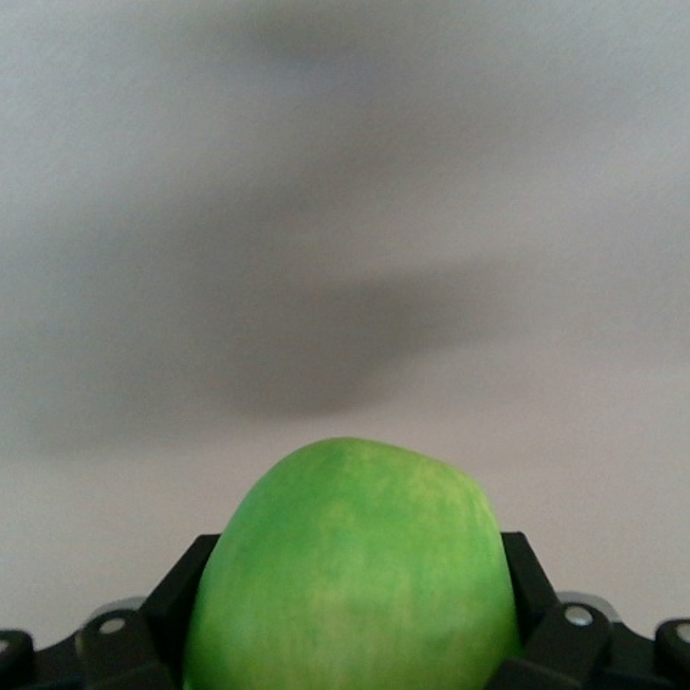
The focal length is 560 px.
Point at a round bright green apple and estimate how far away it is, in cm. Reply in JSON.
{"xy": [355, 574], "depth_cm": 10.4}
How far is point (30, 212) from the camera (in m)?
0.247
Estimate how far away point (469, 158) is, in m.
0.226
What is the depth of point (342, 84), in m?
0.212
